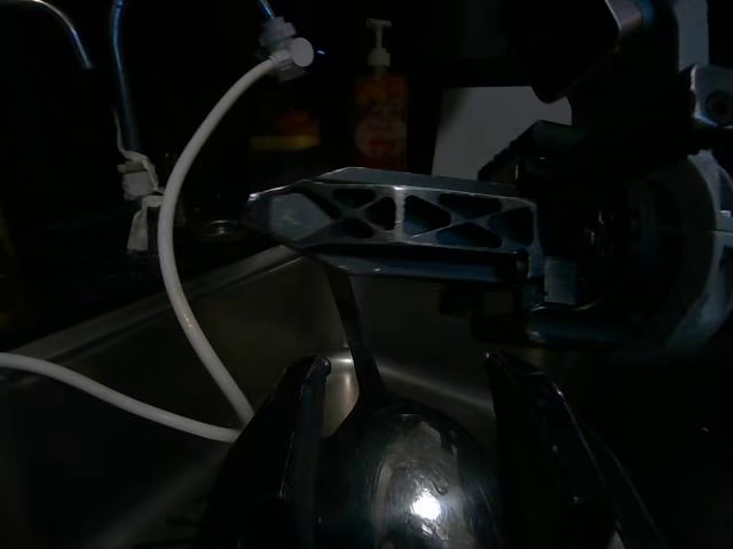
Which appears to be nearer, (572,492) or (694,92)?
(572,492)

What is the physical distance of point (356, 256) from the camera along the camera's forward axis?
124mm

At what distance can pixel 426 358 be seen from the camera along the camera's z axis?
63.0 cm

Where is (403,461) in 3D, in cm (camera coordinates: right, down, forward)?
(0.7, 4.0, 9.9)

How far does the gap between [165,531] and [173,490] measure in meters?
0.04

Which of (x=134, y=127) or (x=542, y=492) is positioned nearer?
(x=542, y=492)

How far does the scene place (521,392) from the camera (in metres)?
0.09

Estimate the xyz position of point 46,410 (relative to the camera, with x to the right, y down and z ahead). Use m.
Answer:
(-0.248, 0.104, 0.352)

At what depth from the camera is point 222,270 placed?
0.51m

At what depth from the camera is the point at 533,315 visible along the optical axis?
12.3cm

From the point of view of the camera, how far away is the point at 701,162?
11.1 cm

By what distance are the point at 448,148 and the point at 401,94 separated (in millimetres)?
157

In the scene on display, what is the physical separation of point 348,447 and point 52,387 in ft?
1.16

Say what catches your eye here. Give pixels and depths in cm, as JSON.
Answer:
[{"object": "shiny metal ladle", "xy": [419, 485], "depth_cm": 9.5}]

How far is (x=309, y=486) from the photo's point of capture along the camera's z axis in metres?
0.08

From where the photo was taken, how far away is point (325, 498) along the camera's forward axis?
0.09 meters

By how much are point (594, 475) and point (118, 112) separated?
493 mm
